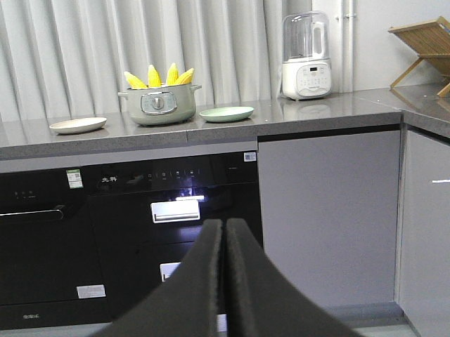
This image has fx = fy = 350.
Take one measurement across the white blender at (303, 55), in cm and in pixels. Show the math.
Real size ≈ 21.3 cm
Opposite edges: (283, 55), (328, 55)
Size in pixels = 328 - 283 = 45 px
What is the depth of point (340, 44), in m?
1.636
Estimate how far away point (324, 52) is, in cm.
150.2
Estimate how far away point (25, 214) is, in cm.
117.6
